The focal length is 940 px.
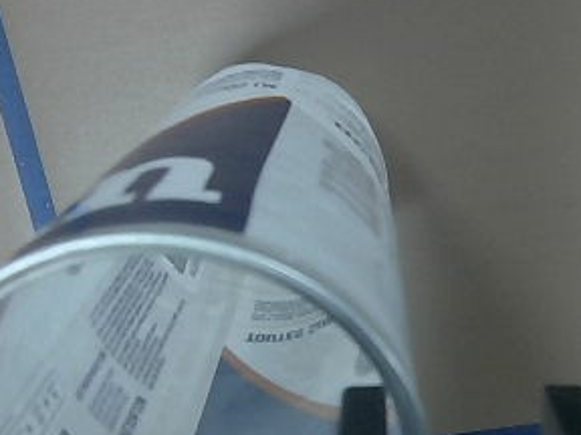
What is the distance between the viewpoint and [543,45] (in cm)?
30.8

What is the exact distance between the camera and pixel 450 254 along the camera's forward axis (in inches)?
13.13

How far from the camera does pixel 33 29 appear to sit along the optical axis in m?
0.34

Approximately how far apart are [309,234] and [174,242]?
0.087 feet

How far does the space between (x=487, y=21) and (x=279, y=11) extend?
7.0cm

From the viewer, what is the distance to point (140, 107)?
33.8 cm

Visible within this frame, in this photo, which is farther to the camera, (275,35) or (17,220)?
(17,220)

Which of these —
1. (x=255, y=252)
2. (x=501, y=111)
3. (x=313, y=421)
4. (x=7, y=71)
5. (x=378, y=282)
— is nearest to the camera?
(x=255, y=252)

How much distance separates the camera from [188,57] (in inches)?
12.98

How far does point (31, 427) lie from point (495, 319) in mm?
196

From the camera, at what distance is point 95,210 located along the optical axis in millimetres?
153

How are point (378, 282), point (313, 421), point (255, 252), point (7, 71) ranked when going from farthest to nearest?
point (7, 71) → point (313, 421) → point (378, 282) → point (255, 252)

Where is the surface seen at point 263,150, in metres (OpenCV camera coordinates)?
(-0.005, -0.014, 0.193)

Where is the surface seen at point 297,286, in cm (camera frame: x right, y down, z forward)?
(0.1, 1.0, 14.2)

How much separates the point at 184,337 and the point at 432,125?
0.420 feet

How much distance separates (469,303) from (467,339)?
1.4 centimetres

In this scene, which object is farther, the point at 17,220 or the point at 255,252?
the point at 17,220

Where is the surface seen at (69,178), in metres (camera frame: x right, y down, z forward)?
(-0.079, -0.014, 0.350)

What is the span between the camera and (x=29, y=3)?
0.33 metres

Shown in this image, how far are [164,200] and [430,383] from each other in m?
0.22

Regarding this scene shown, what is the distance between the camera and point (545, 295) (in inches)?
13.05

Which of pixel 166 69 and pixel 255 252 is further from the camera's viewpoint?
pixel 166 69

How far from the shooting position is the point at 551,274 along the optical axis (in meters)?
0.33
